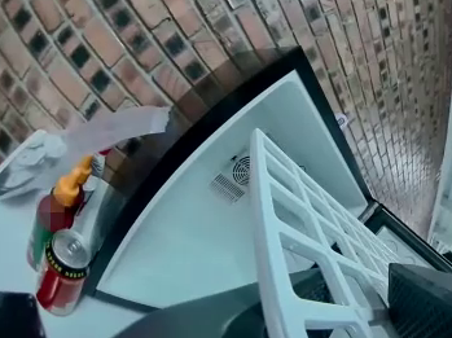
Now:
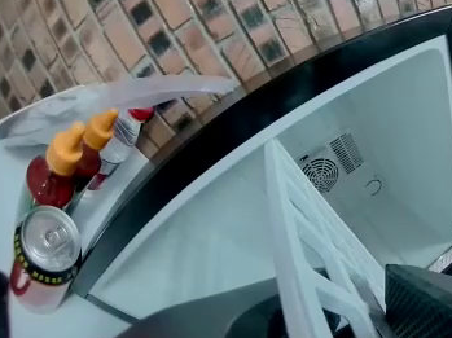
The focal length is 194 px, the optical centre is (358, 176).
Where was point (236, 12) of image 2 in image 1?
[160, 43]
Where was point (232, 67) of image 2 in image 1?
[164, 91]
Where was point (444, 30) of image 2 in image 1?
[294, 66]
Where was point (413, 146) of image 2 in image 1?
[310, 138]
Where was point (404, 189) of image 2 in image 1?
[321, 170]
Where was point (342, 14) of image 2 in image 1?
[252, 29]
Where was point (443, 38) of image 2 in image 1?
[294, 72]
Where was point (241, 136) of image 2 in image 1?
[181, 160]
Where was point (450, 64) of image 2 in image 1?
[305, 86]
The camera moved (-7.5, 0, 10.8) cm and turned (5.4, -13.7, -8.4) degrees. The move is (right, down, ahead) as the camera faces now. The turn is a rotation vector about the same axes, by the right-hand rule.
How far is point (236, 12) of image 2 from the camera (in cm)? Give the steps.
Same point in image 1: (160, 43)
Lens distortion: too large to triangulate
Depth by eye ≈ 26.8 cm
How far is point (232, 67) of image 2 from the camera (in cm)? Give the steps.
Same point in image 1: (164, 91)
Lens distortion: too large to triangulate
Depth by eye ≈ 32.1 cm
